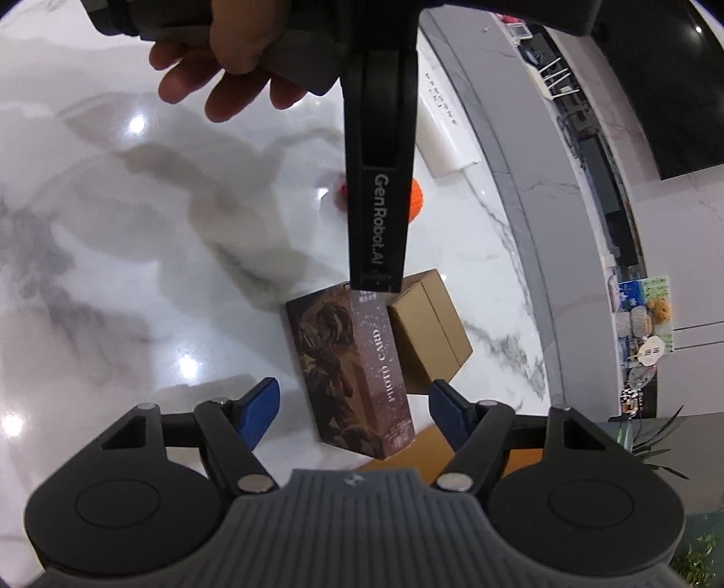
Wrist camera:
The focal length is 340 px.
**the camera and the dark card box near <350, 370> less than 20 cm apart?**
yes

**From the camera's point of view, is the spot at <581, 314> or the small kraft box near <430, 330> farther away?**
the spot at <581, 314>

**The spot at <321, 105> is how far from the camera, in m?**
0.231 m

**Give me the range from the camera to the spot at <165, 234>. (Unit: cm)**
15.3 cm

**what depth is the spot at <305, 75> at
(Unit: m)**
0.101 m

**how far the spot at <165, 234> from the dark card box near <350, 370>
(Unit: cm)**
11.7 cm

